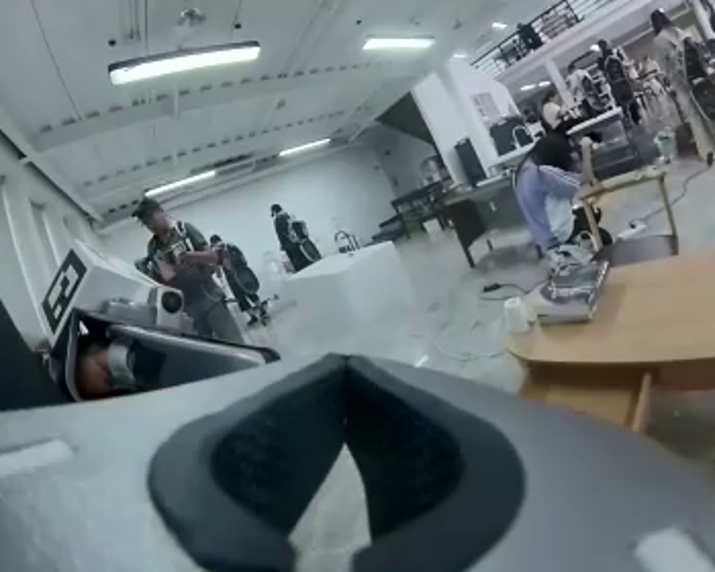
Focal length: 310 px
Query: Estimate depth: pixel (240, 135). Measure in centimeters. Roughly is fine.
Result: 429 centimeters
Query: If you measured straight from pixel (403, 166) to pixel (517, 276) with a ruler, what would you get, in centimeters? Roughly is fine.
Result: 354 centimeters
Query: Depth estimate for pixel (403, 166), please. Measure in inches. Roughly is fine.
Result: 206 inches
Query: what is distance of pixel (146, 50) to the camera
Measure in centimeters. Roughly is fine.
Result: 166 centimeters
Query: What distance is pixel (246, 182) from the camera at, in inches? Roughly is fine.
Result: 181 inches
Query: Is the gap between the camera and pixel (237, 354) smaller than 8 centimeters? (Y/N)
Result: N
